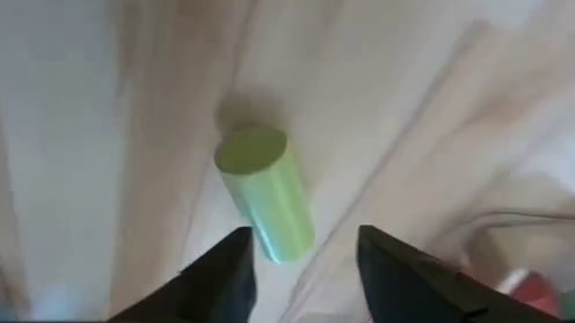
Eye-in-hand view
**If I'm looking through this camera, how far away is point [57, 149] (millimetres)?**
The depth is 150 mm.

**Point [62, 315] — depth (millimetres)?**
234 mm, roughly.

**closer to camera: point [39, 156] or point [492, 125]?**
That's point [39, 156].

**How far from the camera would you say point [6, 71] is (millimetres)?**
Its depth is about 125 mm.

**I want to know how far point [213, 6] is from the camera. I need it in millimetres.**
Roughly 124 mm from the viewpoint.

